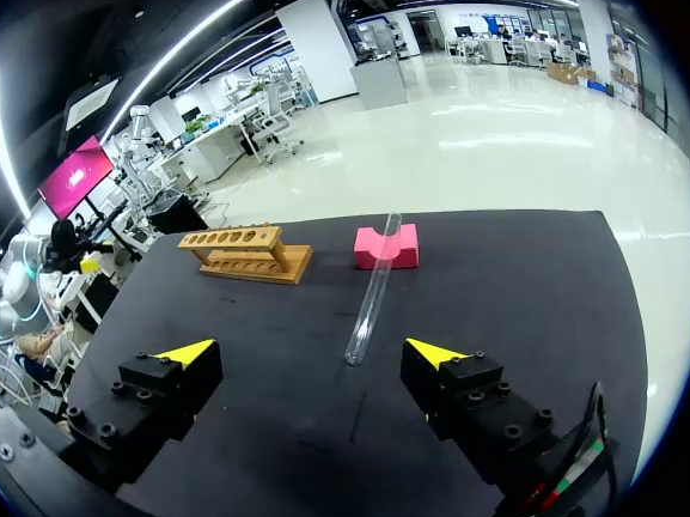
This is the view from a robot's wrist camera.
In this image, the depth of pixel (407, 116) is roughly 281.2cm.
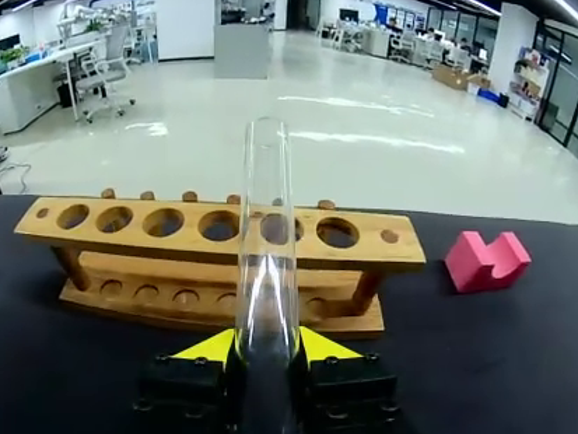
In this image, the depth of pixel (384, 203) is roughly 172.0cm.
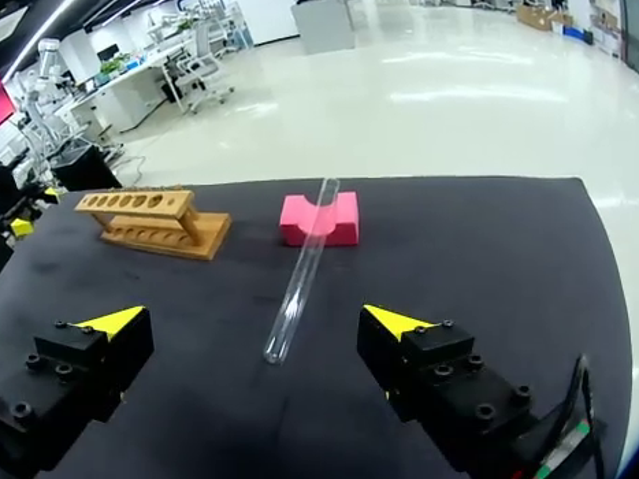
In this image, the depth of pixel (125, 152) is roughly 255.2cm.
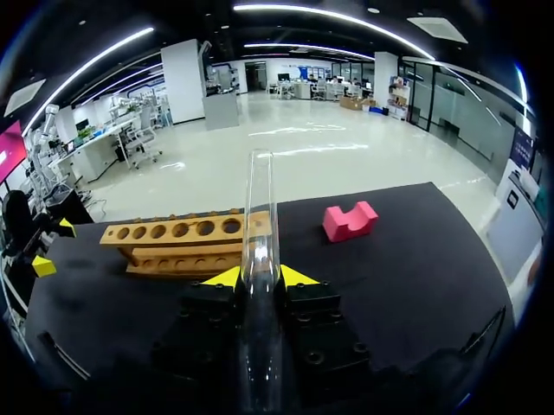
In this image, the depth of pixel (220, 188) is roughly 181.8cm.
